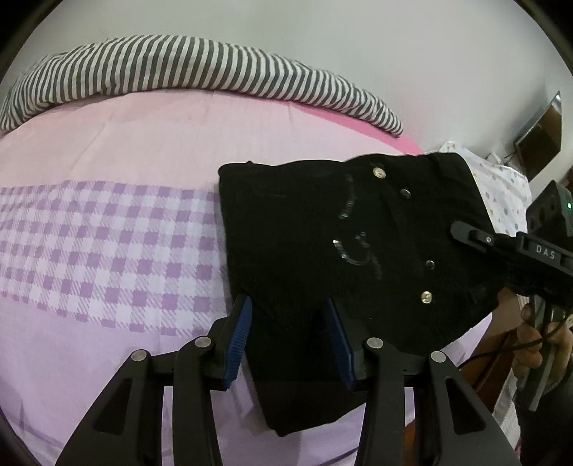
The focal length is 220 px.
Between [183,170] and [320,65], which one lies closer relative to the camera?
[183,170]

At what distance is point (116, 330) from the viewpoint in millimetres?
114

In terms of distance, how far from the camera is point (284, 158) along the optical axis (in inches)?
10.61

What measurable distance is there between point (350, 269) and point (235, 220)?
0.09 meters

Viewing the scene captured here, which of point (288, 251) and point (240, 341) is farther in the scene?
point (288, 251)

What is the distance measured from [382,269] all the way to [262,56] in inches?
16.11

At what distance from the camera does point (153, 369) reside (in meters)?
0.06

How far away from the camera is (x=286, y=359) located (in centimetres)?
11.6

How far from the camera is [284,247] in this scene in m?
0.14

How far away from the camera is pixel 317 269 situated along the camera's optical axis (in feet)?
0.44

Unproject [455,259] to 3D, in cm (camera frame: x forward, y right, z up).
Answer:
(14.3, 13.8, -1.4)

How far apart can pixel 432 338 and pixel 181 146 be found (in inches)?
12.06

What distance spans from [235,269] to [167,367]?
3.08 inches

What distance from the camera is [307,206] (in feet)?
0.50

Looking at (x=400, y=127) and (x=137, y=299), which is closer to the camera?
(x=137, y=299)

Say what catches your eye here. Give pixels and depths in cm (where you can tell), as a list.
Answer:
- bed (107, 151)
- pants (322, 233): 14.4 cm
- striped bolster (201, 72): 25.4 cm

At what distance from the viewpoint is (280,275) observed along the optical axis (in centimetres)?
13.2

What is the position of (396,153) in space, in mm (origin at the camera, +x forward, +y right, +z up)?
(448, 259, 211)
